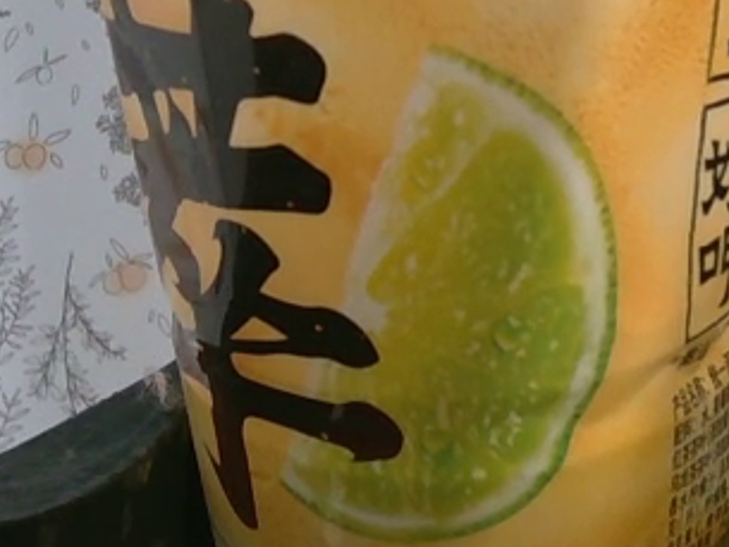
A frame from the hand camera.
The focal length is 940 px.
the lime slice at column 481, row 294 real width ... 0.8 inches
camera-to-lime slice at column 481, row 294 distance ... 2.5 inches
